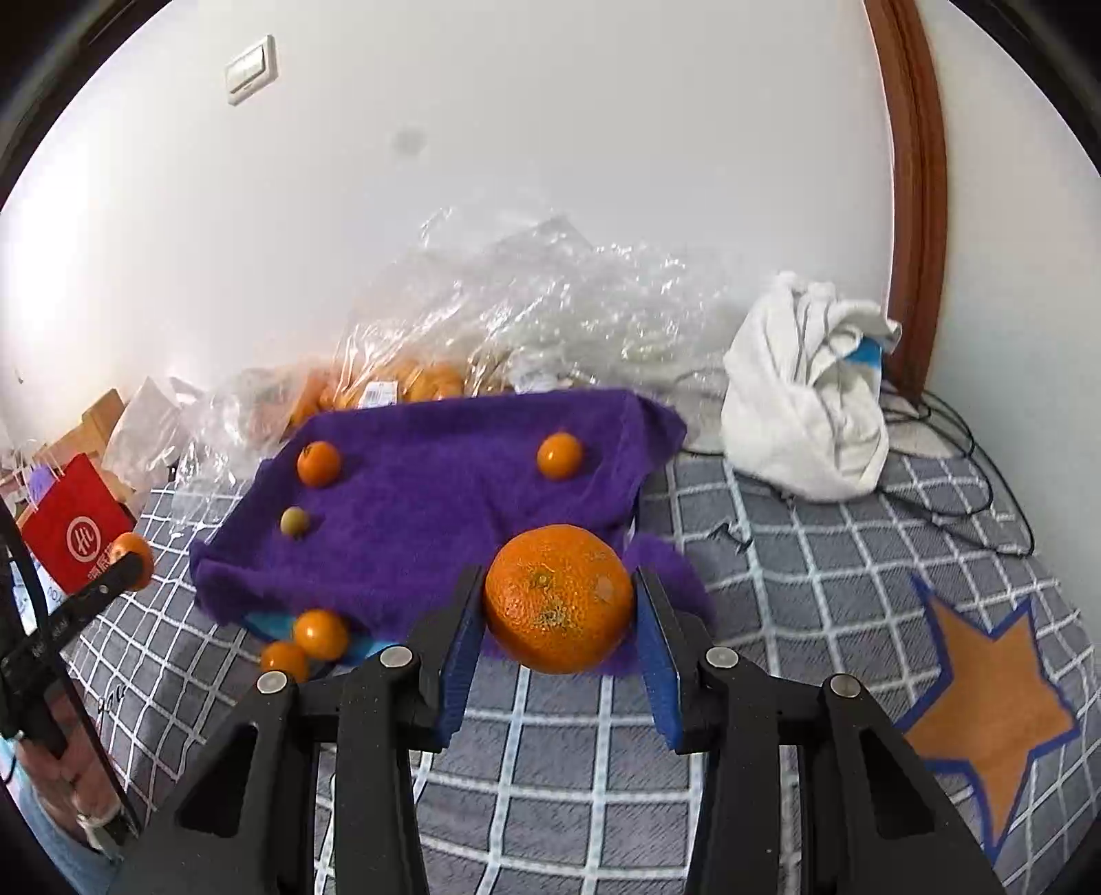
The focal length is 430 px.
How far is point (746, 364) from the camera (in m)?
0.296
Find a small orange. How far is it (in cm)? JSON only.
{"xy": [559, 595], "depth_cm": 9.9}
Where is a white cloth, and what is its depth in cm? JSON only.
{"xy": [804, 427], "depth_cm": 23.4}
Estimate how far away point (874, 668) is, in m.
0.157
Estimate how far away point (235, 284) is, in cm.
45.3
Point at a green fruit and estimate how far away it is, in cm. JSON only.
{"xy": [296, 520], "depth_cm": 29.2}
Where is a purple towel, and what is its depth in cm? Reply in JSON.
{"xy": [437, 482], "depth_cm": 32.9}
